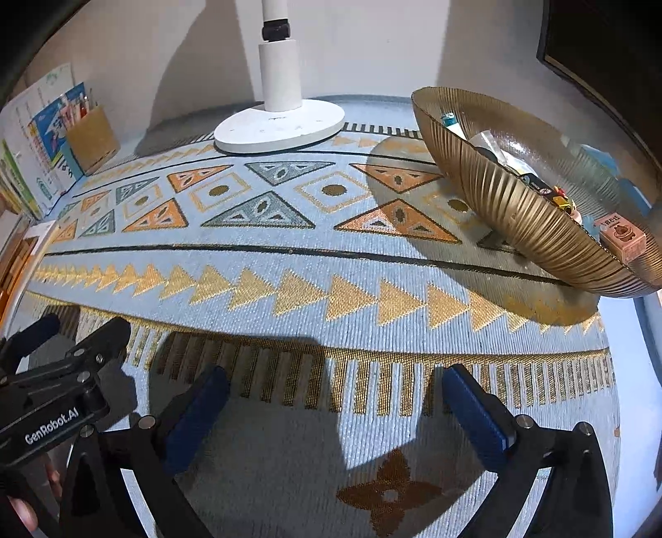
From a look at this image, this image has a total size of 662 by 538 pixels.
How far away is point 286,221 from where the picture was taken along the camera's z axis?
0.546ft

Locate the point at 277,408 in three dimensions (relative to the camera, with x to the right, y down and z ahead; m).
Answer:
(-0.025, 0.051, 0.104)

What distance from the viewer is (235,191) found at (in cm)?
18.8

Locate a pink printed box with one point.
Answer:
(623, 240)

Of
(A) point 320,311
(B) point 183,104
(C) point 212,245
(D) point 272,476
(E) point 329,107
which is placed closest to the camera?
(D) point 272,476

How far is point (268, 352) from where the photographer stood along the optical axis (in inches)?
4.64

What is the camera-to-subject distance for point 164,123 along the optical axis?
0.314m

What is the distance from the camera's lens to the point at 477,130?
206 millimetres

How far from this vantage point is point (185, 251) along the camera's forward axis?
0.505ft

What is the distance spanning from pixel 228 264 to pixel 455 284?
13.8 centimetres

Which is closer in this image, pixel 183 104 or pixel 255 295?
pixel 255 295

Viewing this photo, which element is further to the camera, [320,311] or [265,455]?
[320,311]

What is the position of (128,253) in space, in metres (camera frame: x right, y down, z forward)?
(-0.168, -0.033, 0.156)

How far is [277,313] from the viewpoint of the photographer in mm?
129

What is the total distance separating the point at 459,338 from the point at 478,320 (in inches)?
0.72

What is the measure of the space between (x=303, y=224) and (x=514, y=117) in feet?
0.916

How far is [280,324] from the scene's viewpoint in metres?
0.126

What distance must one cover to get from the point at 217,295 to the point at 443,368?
0.127 metres

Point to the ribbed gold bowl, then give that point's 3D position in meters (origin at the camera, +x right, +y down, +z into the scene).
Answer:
(516,206), at (0.087, -0.041, 0.093)
